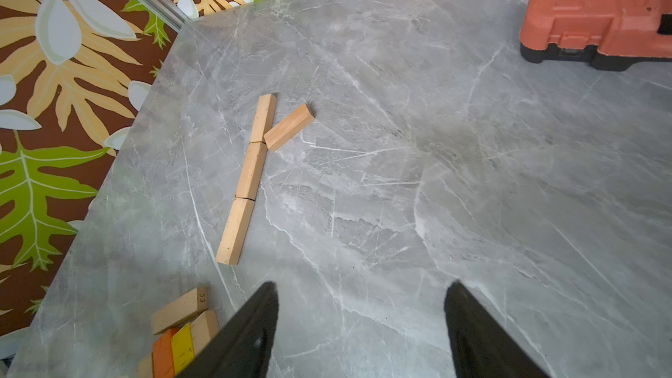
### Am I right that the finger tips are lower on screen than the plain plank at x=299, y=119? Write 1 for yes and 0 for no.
1.

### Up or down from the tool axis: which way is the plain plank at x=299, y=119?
Down.

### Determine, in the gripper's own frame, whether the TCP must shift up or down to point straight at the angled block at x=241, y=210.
Down.

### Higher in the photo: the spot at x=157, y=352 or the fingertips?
The fingertips.

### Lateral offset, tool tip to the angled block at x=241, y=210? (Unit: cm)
15.4 centimetres left.

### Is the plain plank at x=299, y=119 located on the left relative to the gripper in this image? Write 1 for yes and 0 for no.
1

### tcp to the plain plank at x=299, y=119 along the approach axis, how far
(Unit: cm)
Around 26.8 centimetres.

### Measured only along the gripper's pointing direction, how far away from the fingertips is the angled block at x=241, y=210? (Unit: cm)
Around 19.8 centimetres.

